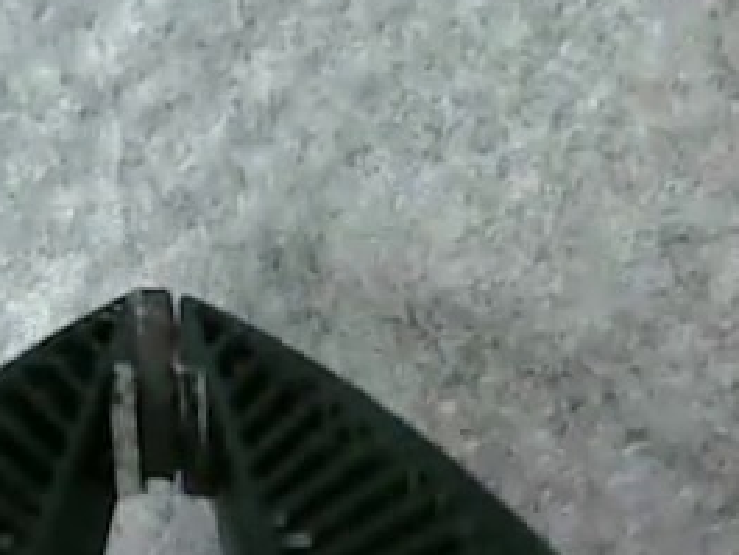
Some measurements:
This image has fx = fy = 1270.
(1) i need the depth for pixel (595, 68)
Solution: 153 mm
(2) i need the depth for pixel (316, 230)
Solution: 150 mm
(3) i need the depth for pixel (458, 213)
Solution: 153 mm
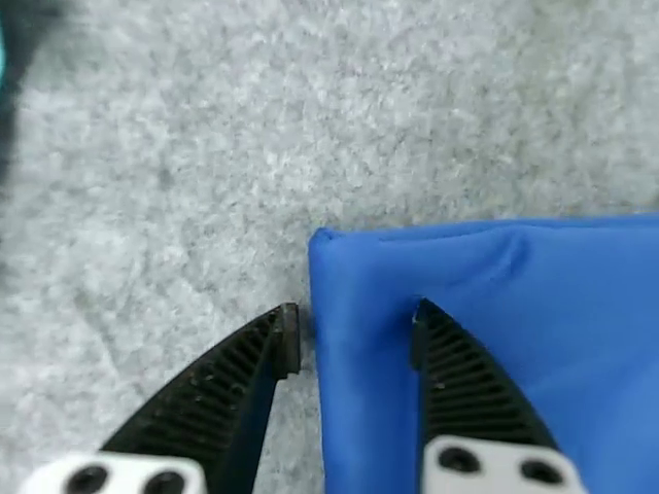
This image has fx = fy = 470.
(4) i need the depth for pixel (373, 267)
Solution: 119 mm
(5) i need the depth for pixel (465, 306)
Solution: 127 mm
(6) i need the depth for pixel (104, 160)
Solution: 118 mm
